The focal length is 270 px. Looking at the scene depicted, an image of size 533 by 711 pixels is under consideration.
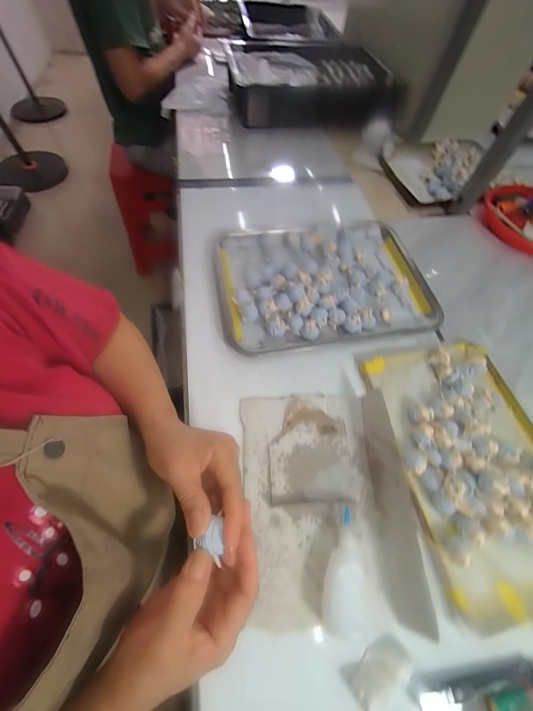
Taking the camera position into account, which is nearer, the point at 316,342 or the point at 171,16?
the point at 316,342

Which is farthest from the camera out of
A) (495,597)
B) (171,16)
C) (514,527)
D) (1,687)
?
(171,16)

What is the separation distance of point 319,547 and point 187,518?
6.71 inches

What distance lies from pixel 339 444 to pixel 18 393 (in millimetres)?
319

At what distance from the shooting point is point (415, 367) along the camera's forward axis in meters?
0.403

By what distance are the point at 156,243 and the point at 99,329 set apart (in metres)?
1.271

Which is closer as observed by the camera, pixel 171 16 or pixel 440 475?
pixel 440 475

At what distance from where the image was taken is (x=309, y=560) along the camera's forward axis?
11.35 inches

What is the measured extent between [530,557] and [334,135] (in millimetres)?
1009

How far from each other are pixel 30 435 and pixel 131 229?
4.837 feet

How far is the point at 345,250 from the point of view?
496 millimetres

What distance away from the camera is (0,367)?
0.176 metres

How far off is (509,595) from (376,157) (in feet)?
2.892

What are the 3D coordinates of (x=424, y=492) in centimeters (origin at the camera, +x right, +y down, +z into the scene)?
(19.1, 16.6, 32.6)

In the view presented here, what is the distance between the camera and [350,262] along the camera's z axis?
487 mm

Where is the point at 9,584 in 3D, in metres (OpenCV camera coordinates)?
(-0.163, 0.145, 0.171)

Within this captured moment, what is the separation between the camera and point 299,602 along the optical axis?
27.1 centimetres

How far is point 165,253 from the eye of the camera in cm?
139.4

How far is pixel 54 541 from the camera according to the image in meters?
0.193

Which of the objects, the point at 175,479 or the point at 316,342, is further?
the point at 316,342

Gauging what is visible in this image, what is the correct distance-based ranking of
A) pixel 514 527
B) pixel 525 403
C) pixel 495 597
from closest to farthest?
1. pixel 495 597
2. pixel 514 527
3. pixel 525 403

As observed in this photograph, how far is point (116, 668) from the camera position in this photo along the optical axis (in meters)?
0.183

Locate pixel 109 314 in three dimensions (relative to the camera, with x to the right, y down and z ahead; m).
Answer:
(-0.189, -0.049, 0.325)
